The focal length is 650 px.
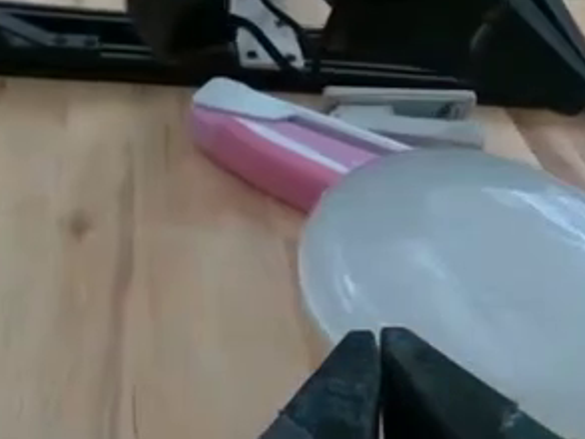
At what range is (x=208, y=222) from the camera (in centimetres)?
38.8

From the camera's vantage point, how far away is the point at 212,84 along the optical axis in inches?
17.19

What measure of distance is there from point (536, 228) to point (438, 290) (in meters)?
0.030

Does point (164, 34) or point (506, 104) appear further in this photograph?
point (506, 104)

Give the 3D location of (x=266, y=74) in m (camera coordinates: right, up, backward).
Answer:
(-0.019, 0.107, -0.492)

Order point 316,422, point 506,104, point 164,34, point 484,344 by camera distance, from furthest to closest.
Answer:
point 506,104
point 164,34
point 484,344
point 316,422

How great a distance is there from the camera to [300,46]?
1.712 ft

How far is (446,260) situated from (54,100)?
37.2cm

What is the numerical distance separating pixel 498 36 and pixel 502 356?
0.315 feet

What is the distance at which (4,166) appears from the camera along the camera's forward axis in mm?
392

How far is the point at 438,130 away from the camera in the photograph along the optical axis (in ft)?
1.519

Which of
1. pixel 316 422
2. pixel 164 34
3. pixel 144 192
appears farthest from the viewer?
pixel 144 192

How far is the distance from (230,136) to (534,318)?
29.6 cm

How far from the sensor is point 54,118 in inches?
17.04

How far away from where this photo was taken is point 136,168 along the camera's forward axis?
411 millimetres

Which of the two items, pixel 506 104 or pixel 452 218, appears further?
pixel 506 104

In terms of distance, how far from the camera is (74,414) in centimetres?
28.6

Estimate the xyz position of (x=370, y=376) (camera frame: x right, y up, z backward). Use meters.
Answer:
(0.010, -0.020, -0.083)

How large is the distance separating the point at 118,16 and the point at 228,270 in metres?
0.250

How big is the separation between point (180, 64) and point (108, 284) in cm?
19.8

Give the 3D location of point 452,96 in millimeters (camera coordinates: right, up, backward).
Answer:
(120, 92, -486)

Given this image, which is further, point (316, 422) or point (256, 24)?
point (256, 24)

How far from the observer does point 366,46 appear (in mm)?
205
